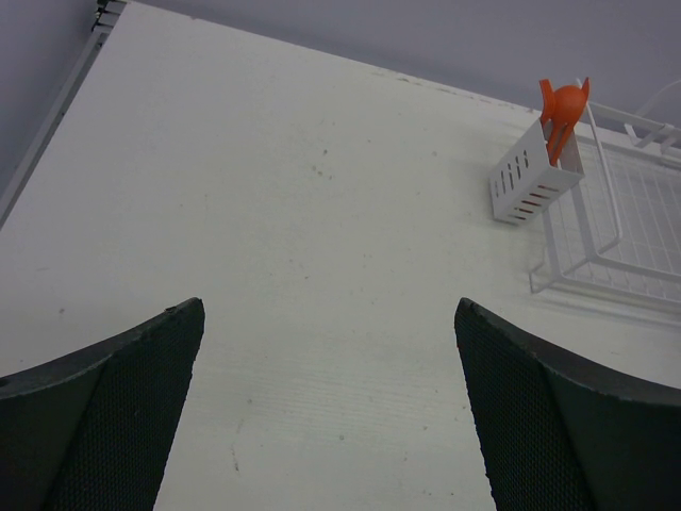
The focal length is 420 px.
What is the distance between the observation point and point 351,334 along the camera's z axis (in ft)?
1.435

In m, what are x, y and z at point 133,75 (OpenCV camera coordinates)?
(-0.276, -0.237, 0.529)

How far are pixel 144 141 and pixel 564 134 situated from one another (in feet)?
1.641

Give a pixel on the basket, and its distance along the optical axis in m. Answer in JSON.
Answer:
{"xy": [532, 176], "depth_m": 0.491}

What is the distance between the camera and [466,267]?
1.694 ft

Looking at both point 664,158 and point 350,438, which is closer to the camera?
point 350,438

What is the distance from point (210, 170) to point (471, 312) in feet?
1.418

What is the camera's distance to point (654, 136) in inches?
23.88

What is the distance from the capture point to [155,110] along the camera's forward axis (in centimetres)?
51.2

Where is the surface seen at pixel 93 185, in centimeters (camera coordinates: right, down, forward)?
(-27.5, -7.9, 44.5)

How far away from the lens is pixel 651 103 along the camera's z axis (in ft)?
2.373

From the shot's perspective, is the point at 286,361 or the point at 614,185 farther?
the point at 614,185

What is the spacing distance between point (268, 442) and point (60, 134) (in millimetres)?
408

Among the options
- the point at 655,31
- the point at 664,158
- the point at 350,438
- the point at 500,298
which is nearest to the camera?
the point at 350,438

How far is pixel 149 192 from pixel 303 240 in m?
0.179

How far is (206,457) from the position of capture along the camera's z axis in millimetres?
353

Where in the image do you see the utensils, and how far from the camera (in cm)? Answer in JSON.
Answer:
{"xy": [562, 106], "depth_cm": 48.0}

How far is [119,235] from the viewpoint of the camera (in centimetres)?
42.6

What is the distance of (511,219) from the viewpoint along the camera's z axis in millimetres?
554
